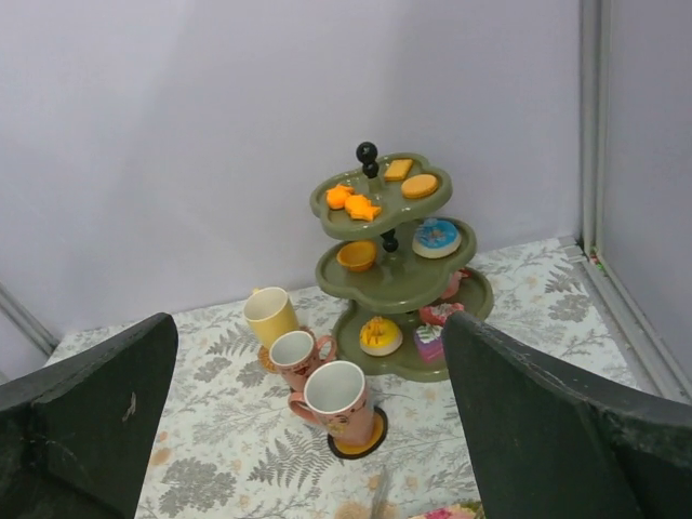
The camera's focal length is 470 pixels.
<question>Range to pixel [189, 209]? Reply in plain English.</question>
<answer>Pixel [189, 209] has a depth from the camera of 853 mm.</answer>
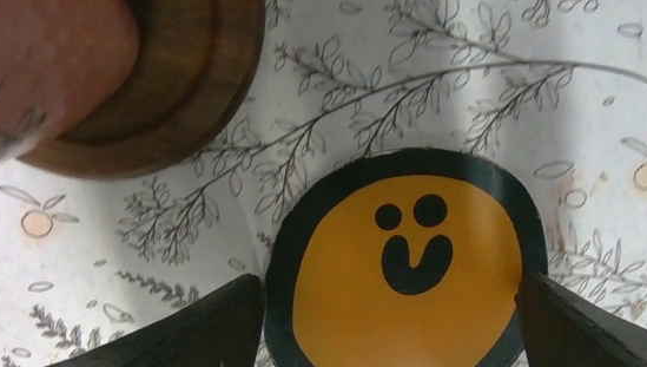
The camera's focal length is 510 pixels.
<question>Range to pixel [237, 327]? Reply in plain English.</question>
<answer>Pixel [237, 327] has a depth from the camera of 127 mm.</answer>
